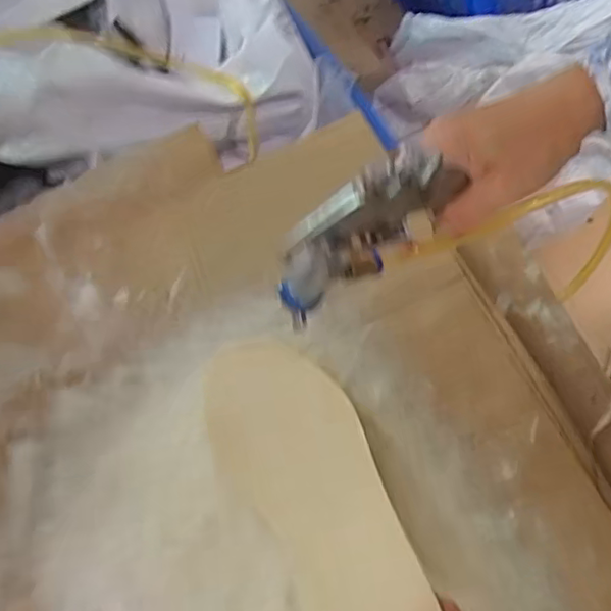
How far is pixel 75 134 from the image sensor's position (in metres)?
0.72

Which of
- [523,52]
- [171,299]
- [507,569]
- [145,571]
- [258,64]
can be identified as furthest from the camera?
[523,52]

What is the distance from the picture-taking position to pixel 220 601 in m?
0.42

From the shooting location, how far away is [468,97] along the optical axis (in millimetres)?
1200

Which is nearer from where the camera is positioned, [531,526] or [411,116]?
[531,526]

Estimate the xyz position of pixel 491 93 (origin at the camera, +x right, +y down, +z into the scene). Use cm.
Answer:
(34.6, -39.5, 111.7)

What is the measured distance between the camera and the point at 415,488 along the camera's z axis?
41.4 cm

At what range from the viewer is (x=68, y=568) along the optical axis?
0.45 metres

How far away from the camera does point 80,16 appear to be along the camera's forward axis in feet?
2.48

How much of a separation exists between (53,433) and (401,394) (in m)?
0.26

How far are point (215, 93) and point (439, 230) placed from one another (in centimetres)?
43.9

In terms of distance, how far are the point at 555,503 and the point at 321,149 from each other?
356 millimetres

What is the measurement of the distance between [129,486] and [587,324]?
2.924 ft

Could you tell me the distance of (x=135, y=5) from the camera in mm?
769

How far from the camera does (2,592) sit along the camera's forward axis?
0.45 meters

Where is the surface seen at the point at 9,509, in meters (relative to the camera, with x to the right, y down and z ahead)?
(-0.206, 0.143, 0.476)

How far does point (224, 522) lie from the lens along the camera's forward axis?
445 millimetres

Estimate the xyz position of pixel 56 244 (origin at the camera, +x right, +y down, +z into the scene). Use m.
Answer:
(-0.217, -0.055, 0.575)

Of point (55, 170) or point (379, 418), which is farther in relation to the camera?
point (55, 170)

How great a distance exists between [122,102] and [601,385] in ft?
1.88

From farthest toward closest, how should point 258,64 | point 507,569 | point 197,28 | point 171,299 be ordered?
point 197,28
point 258,64
point 171,299
point 507,569

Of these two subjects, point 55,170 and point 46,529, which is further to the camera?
point 55,170

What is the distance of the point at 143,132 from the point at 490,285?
17.47 inches
